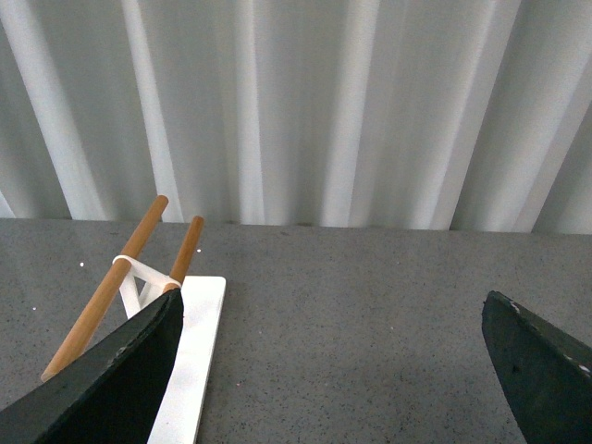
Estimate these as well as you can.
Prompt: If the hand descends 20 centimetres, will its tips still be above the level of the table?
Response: yep

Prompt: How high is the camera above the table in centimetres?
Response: roughly 34.2 centimetres

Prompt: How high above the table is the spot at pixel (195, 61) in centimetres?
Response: roughly 26.8 centimetres

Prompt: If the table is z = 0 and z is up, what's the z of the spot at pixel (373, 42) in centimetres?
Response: roughly 30.4 centimetres

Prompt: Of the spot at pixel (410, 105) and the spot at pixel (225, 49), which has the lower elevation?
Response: the spot at pixel (410, 105)

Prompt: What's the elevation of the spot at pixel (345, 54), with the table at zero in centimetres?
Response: roughly 28.7 centimetres

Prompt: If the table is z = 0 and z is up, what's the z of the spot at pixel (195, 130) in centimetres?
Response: roughly 16.6 centimetres

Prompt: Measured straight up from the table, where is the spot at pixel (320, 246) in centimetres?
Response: roughly 0.0 centimetres

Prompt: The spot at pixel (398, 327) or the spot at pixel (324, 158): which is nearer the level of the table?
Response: the spot at pixel (398, 327)

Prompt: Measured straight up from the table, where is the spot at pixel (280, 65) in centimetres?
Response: roughly 26.9 centimetres

